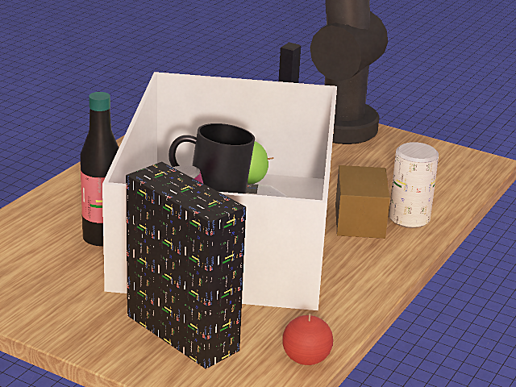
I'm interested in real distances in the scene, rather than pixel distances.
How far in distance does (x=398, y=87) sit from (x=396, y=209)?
7.696ft

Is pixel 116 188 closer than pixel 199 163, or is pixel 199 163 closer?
pixel 116 188

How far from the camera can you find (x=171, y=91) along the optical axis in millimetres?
1894

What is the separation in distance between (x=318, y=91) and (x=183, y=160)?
26.3cm

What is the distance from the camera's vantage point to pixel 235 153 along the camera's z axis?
5.412 ft

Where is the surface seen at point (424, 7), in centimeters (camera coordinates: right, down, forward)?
(70.6, -78.8, 488.7)

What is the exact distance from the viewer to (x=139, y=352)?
1493mm

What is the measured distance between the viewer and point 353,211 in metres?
1.760

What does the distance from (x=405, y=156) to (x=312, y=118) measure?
201mm

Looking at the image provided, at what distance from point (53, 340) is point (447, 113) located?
103.17 inches

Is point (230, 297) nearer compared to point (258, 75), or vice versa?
point (230, 297)

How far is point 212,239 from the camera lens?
1.380 meters

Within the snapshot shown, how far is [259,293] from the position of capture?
1.593m

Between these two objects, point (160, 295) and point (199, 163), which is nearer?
point (160, 295)

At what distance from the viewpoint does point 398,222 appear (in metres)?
1.812

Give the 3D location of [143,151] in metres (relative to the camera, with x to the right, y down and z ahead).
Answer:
(-0.179, -0.067, 1.812)

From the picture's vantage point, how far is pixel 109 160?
1.661 m
